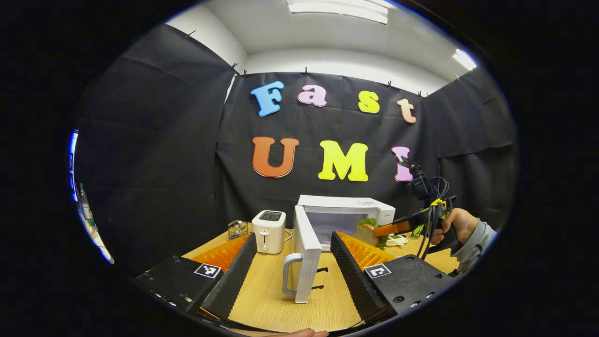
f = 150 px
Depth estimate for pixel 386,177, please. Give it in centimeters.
87.8 cm
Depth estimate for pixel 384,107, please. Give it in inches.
37.6 in
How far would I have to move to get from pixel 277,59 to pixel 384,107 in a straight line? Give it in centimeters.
109.7 cm
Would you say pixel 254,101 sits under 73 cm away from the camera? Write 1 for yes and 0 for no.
0
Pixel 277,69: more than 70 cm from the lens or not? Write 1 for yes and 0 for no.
1
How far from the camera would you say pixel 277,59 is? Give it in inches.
40.8 in
